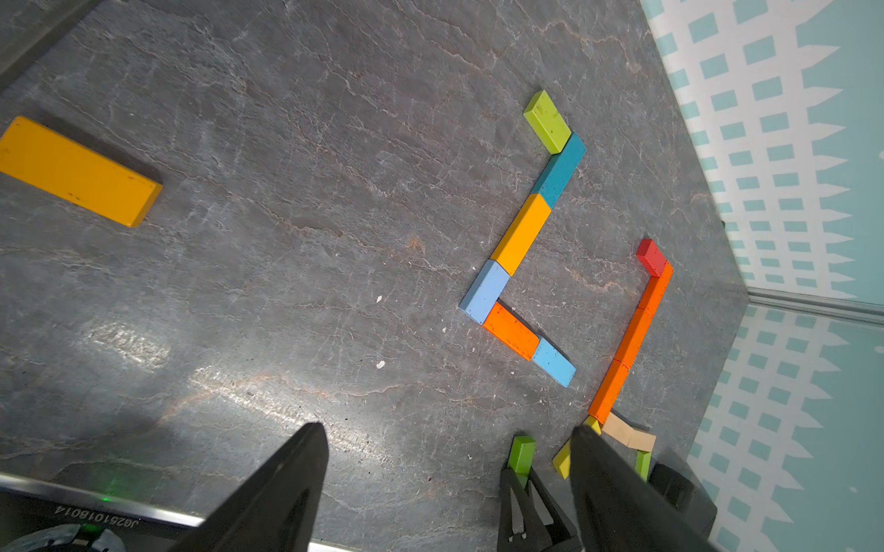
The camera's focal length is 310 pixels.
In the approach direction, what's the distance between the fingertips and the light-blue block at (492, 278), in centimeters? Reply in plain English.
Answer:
The approach-axis offset between the TCP and the light-blue block at (492, 278) is 22.7 centimeters.
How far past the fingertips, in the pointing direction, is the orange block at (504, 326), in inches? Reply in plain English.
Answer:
The approach-axis offset between the TCP and the orange block at (504, 326) is 8.6 inches.
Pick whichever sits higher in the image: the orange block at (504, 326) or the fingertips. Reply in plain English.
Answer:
The orange block at (504, 326) is higher in the image.
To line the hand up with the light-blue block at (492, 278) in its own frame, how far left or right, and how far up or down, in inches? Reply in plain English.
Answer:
The in-plane displacement from the gripper axis to the light-blue block at (492, 278) amounts to 2.0 inches right and 2.8 inches down.
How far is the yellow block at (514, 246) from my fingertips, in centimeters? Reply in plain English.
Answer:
Right now, the yellow block at (514, 246) is 26.5 centimeters from the gripper tips.
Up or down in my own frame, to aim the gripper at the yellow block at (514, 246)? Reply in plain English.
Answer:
In the tool frame, the vertical direction toward the yellow block at (514, 246) is down.
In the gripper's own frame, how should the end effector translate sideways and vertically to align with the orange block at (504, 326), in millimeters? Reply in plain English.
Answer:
The sideways and vertical offset from the gripper's axis to the orange block at (504, 326) is 67 millimeters right and 124 millimeters down.
